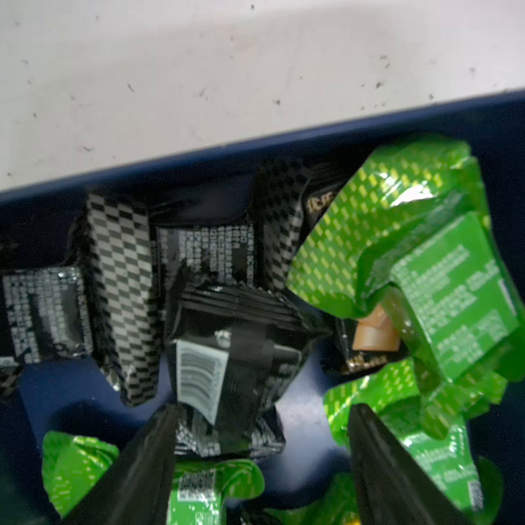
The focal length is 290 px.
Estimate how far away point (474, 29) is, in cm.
11.4
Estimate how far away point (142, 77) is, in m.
0.108
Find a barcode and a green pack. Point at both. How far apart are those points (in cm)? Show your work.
Barcode: pixel (200, 362), depth ≈ 8.3 cm
Green pack: pixel (401, 246), depth ≈ 9.1 cm
Offset in the image plane ≈ 6.8 cm
Depth offset = 9.1 - 8.3 = 0.8 cm
Total distance = sqrt(offset in the image plane^2 + depth offset^2) = sqrt(6.8^2 + 0.8^2) = 6.8 cm
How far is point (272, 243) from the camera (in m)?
0.090
